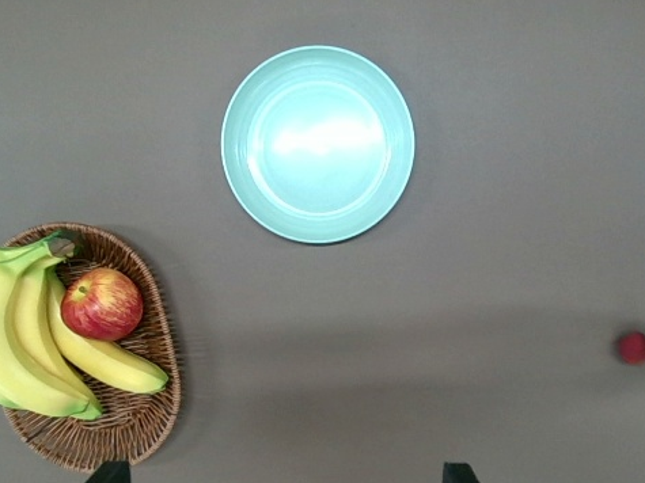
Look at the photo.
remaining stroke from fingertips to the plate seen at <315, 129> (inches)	15.9
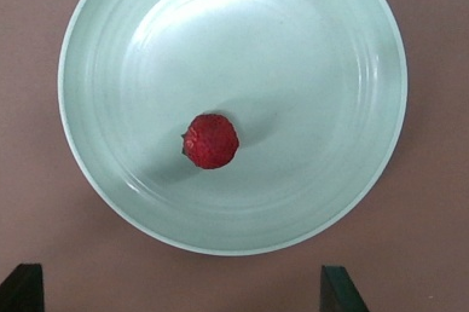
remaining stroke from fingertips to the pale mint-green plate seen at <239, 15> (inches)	4.8
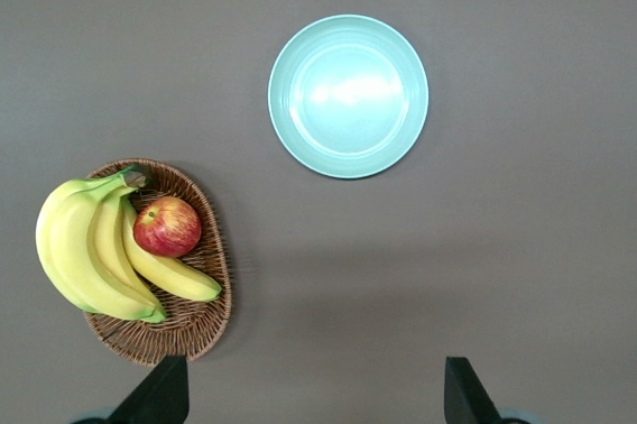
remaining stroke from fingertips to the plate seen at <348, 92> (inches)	15.9
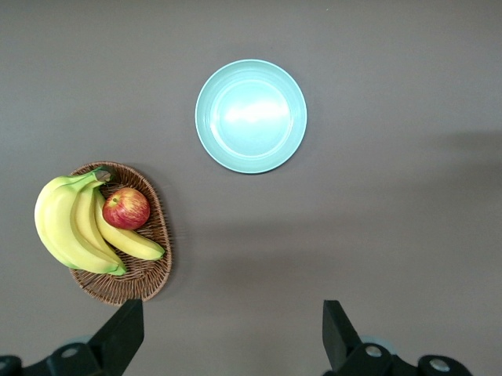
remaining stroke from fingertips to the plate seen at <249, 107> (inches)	15.9
